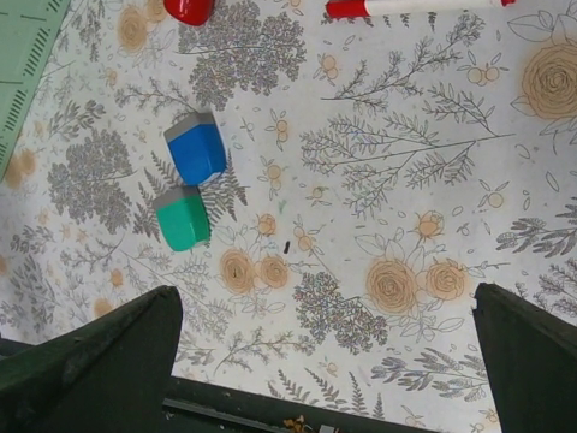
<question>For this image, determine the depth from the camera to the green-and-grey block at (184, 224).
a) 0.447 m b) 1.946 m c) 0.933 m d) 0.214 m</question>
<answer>a) 0.447 m</answer>
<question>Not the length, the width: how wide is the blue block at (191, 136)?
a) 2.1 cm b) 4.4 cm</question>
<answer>b) 4.4 cm</answer>
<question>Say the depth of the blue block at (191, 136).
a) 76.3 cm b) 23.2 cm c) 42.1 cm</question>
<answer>c) 42.1 cm</answer>
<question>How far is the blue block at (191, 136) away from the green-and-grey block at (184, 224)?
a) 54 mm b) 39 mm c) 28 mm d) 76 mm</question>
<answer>d) 76 mm</answer>
